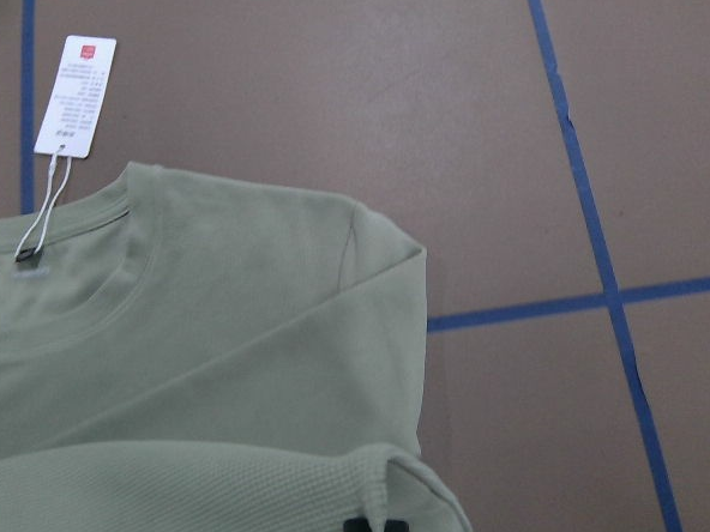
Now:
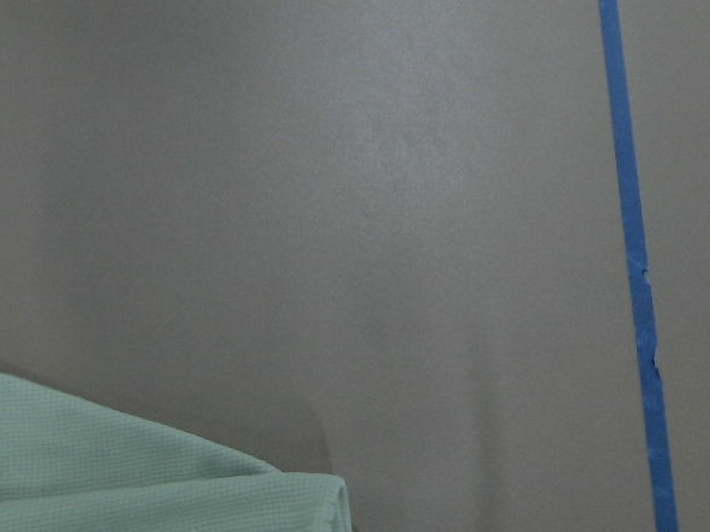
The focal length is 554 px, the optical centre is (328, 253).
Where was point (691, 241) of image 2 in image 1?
[583, 48]
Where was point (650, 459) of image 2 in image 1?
[574, 173]
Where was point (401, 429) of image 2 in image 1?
[418, 175]
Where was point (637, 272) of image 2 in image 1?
[551, 69]
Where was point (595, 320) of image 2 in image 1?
[529, 101]
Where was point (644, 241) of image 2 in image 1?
[554, 52]
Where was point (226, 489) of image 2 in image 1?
[319, 213]
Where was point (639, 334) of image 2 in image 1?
[558, 105]
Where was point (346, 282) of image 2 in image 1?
[372, 99]
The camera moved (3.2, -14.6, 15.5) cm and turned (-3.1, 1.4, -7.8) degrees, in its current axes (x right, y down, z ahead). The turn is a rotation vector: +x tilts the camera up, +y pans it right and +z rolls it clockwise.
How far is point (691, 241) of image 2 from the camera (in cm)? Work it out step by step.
In image 1: (583, 48)
Lens distortion: small
Corrected for the turn = (583, 48) rotated by (3.1, -1.4, 7.8) degrees = (599, 52)
Disparity in y = 52 - 241 = -189 px
Pixels from centre = 52 - 253 = -201 px
Depth = (focal length · move down - pixels from centre · move ahead) / disparity = (554 · (-14.6) - (-201) · 15.5) / (-189) = (-8088.4 - (-3115.5)) / (-189) = -4972.9 / (-189) = 26.3 cm
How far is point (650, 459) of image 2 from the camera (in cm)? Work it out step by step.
In image 1: (574, 173)
Lens distortion: small
Corrected for the turn = (574, 173) rotated by (3.1, -1.4, 7.8) degrees = (570, 177)
Disparity in y = 177 - 459 = -282 px
Pixels from centre = 177 - 253 = -76 px
Depth = (focal length · move down - pixels from centre · move ahead) / disparity = (554 · (-14.6) - (-76) · 15.5) / (-282) = (-8088.4 - (-1178)) / (-282) = -6910.4 / (-282) = 24.5 cm
